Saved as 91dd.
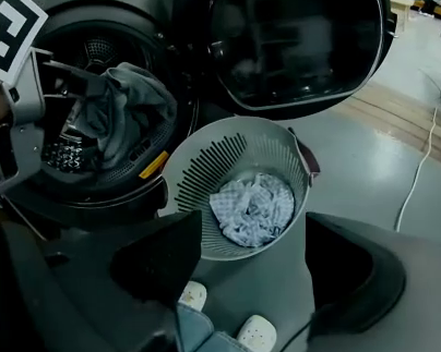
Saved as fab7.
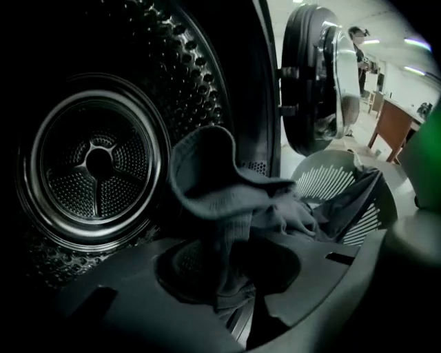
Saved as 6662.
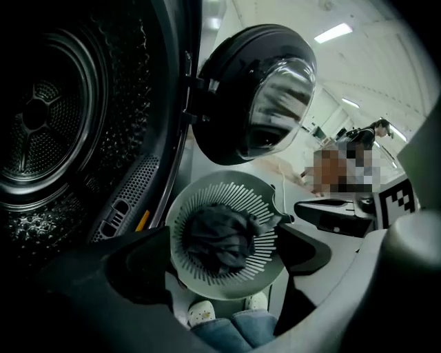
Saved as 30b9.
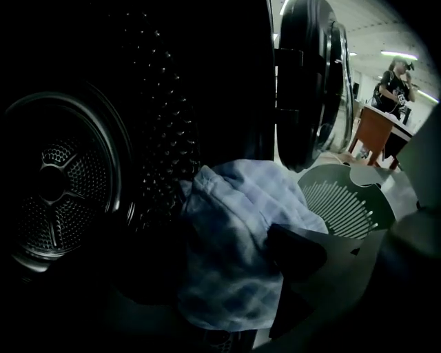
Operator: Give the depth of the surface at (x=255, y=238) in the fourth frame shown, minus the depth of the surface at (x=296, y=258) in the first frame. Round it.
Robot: -38 centimeters
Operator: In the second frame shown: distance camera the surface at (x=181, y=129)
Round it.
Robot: about 37 centimeters
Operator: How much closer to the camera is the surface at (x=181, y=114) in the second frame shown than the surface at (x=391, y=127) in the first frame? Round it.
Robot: 21 centimeters
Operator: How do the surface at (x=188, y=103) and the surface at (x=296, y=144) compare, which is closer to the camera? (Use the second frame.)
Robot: the surface at (x=296, y=144)
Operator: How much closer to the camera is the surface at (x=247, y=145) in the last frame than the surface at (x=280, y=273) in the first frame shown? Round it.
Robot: 36 centimeters
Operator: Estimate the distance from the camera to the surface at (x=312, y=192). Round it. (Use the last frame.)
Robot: about 27 centimeters
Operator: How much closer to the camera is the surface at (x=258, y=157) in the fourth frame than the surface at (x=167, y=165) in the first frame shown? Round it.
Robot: 31 centimeters
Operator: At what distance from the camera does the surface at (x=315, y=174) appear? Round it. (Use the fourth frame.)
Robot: about 22 centimeters
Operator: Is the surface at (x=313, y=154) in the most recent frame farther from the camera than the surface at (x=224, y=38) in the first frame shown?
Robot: no
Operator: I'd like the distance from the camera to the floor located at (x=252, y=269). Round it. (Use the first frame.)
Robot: about 51 centimeters
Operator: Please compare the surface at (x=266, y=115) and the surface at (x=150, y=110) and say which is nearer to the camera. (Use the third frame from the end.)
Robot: the surface at (x=266, y=115)
